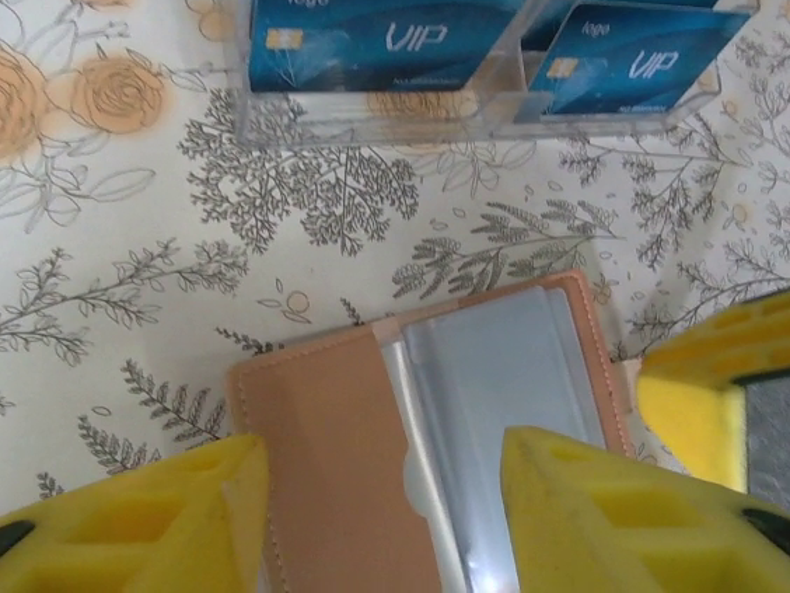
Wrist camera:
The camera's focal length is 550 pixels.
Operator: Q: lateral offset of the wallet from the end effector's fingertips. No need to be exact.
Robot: Left by 1 centimetre
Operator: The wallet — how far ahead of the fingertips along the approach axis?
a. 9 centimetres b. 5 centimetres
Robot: b
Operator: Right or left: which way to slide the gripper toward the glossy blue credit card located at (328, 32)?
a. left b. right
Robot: a
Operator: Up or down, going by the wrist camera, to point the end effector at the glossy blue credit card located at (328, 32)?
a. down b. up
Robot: b
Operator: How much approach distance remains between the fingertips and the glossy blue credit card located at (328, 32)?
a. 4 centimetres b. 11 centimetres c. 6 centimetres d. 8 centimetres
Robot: b
